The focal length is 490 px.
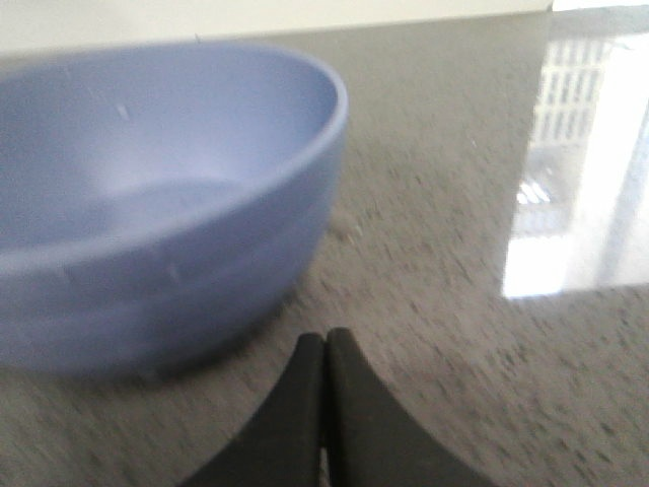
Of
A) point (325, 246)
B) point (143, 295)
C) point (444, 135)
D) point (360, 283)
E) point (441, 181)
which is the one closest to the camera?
point (143, 295)

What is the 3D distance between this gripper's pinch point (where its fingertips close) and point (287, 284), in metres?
0.042

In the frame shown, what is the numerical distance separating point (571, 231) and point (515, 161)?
0.216 ft

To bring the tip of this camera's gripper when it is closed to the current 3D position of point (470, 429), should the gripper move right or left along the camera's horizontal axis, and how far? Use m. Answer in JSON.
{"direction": "right", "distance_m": 0.040}

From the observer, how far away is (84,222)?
216mm

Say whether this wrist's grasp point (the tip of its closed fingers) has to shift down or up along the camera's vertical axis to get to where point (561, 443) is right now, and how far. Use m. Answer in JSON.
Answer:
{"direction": "down", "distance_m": 0.026}

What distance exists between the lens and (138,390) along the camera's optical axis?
0.161 meters

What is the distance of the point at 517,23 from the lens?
495 mm

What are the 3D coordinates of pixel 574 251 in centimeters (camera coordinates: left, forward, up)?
(-10.1, 20.5, -0.7)

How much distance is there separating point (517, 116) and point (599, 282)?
0.529 feet

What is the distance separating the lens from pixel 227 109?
0.731 feet

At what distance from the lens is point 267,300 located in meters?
0.148

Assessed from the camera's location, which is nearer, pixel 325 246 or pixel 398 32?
pixel 325 246

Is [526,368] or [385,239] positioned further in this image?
[385,239]

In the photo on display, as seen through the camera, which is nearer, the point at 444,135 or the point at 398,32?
the point at 444,135

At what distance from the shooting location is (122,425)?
15.1cm

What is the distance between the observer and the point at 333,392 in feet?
0.295

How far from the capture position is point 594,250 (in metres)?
0.205

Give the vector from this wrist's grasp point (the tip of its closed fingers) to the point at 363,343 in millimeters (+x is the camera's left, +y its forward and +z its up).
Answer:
(-11, 54, -6)

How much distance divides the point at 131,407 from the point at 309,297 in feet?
0.234

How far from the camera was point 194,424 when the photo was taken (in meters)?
0.150

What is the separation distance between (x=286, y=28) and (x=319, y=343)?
48.2 centimetres

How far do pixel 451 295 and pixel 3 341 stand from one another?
141 millimetres

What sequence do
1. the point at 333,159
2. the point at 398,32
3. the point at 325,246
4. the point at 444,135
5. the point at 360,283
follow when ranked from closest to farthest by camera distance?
the point at 333,159
the point at 360,283
the point at 325,246
the point at 444,135
the point at 398,32

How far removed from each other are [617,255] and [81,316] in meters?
0.194

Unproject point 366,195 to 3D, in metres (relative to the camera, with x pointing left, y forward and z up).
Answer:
(-0.019, 0.251, 0.019)

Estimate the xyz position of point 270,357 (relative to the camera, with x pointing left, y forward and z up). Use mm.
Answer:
(20, 169, -42)
